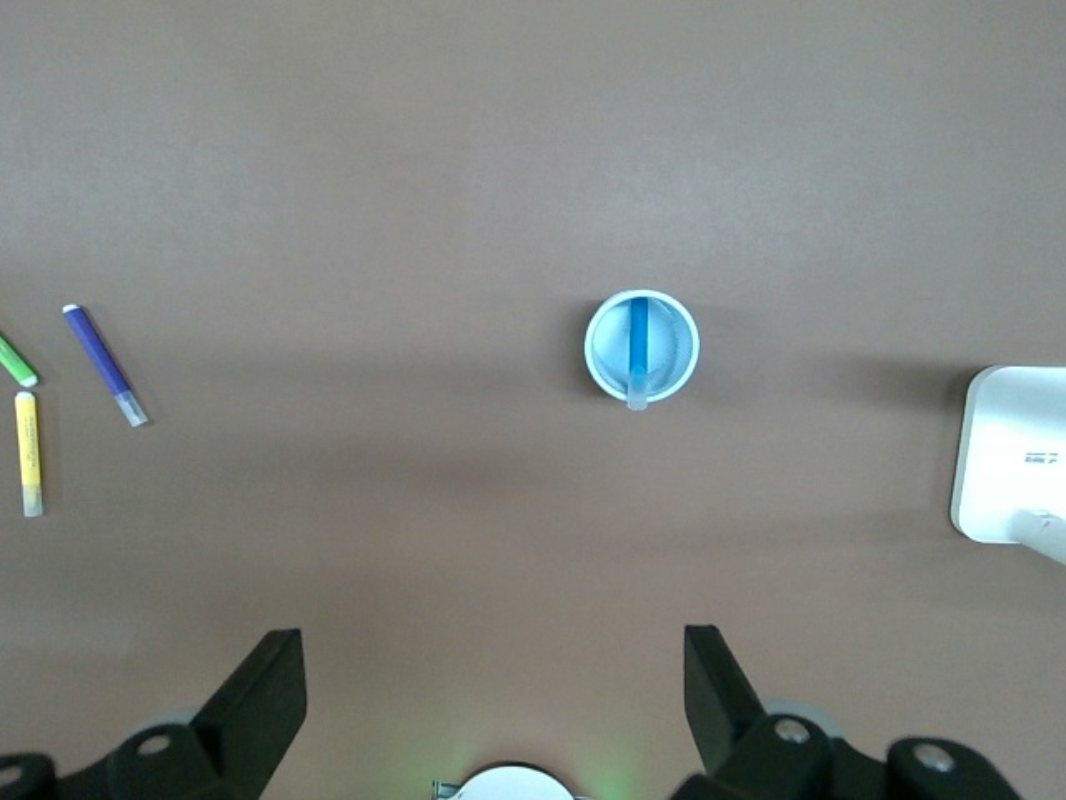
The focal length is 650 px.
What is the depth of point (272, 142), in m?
0.59
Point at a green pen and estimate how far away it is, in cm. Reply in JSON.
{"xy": [12, 362], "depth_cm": 63.6}
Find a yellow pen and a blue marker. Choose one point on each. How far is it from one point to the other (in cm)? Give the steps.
Yellow pen: pixel (24, 400), depth ≈ 64.4 cm
Blue marker: pixel (75, 315), depth ≈ 62.3 cm
Gap in the image plane ≈ 10.7 cm
Depth gap = 64.4 - 62.3 = 2.1 cm
Straight-line distance = √(gap in the image plane² + depth gap²) = √(10.7² + 2.1²) = 10.9 cm
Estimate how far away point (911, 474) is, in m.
0.61
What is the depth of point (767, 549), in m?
0.63
